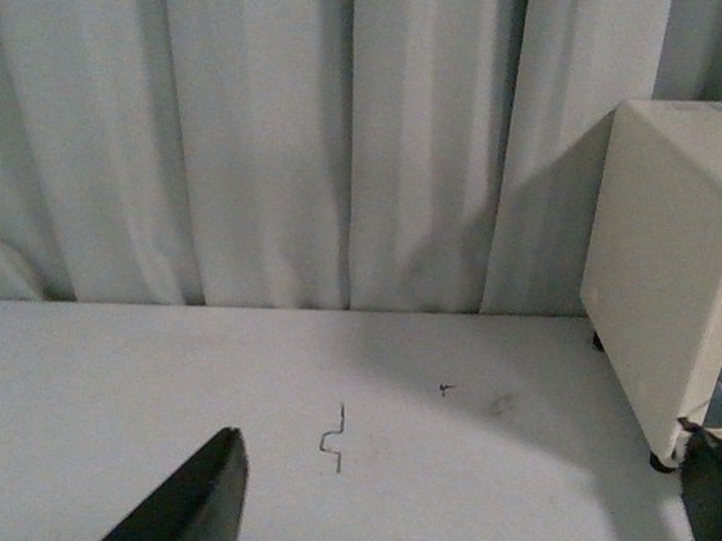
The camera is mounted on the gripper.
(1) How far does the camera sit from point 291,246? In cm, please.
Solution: The camera is 57 cm from point 291,246.
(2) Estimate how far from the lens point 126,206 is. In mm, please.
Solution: Somewhere near 543 mm.
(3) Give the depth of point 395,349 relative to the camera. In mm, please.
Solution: About 559 mm from the camera.
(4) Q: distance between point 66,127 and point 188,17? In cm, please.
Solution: Estimated: 13 cm.
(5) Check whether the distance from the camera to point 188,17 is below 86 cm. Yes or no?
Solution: Yes
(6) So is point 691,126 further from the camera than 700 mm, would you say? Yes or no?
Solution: No
